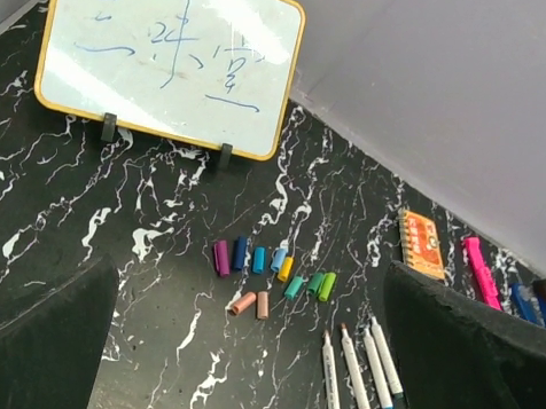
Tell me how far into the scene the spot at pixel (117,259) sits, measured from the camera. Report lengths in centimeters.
46.4
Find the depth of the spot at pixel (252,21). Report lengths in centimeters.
56.2
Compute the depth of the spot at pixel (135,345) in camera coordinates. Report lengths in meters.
0.437
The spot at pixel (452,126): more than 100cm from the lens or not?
no
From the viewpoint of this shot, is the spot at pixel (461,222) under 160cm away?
yes
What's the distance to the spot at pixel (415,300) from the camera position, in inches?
4.7
